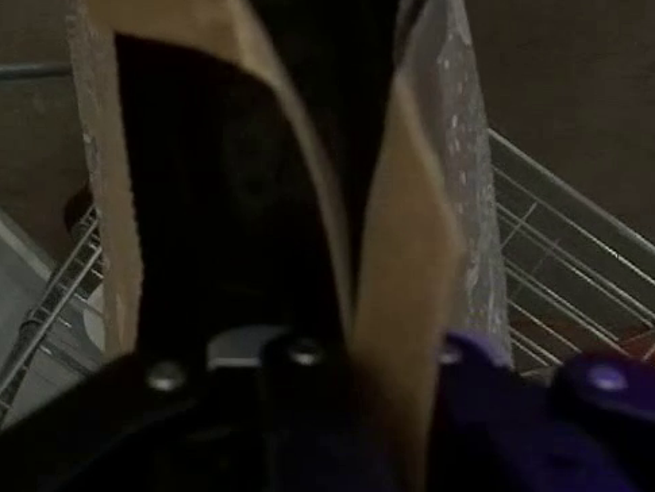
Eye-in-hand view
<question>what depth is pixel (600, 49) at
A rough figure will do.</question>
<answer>~170 cm</answer>
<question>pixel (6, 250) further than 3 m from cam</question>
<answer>no</answer>
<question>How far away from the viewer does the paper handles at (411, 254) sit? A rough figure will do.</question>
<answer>~12 cm</answer>
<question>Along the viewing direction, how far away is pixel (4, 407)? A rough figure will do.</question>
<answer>~76 cm</answer>
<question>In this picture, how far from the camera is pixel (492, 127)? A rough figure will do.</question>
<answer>~171 cm</answer>
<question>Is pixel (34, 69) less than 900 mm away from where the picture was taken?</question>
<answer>no</answer>
